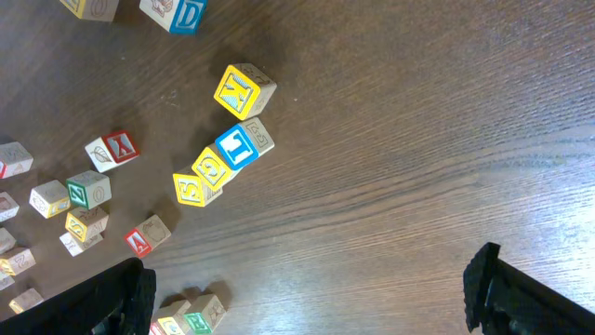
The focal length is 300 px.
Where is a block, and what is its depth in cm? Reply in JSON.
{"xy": [112, 150], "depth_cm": 29.8}
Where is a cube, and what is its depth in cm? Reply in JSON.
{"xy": [15, 157], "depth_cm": 37.9}
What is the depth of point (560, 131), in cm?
18.8
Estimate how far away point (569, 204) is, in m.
0.20
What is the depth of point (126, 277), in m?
0.08
